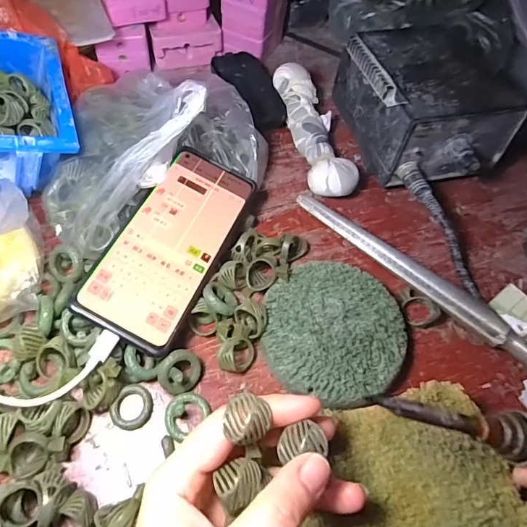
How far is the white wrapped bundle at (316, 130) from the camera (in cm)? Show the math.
Opposite edges: (293, 62), (340, 197)
True span ≈ 14.0 cm
Span in pixels = √((340 − 293)² + (197 − 62)²) = 143 px
Focal length ≈ 420 px
Depth = focal length × true span / span in pixels = 420 × 14.0 / 143 = 41.1 cm
